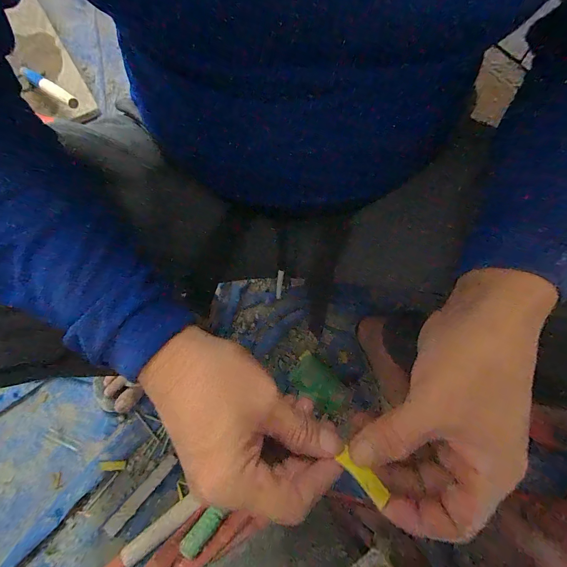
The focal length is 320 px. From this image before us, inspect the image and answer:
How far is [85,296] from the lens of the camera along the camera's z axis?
264 millimetres

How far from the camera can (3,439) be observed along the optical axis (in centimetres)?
57.4

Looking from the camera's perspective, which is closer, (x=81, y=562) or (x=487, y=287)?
(x=487, y=287)

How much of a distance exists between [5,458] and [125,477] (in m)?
0.216

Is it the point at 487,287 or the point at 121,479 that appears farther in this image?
the point at 121,479

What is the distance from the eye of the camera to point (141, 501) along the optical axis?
54.7cm

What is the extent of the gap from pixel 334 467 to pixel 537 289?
159 millimetres

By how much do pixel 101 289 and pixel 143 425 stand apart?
0.418 m

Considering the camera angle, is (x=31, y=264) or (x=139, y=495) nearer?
(x=31, y=264)

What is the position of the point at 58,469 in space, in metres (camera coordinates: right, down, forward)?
(-0.393, 0.325, 0.564)

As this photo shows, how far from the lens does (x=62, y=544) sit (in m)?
0.525

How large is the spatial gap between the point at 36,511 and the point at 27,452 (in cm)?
9.6

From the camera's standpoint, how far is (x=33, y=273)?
0.239 metres

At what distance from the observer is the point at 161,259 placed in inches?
11.61

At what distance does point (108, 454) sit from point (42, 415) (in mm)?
148

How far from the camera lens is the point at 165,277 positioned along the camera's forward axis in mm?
295

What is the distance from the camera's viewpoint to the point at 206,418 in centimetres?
16.8

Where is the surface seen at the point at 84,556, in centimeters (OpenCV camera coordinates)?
(-31.7, 43.5, 51.3)

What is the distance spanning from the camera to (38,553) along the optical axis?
0.517 metres

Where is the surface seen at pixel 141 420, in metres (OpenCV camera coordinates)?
(-0.260, 0.250, 0.590)

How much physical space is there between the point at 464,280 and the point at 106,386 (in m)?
0.610

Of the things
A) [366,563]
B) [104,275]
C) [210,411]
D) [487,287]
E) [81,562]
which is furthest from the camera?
[81,562]

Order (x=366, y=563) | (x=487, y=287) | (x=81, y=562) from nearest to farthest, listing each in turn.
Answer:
(x=487, y=287) < (x=366, y=563) < (x=81, y=562)
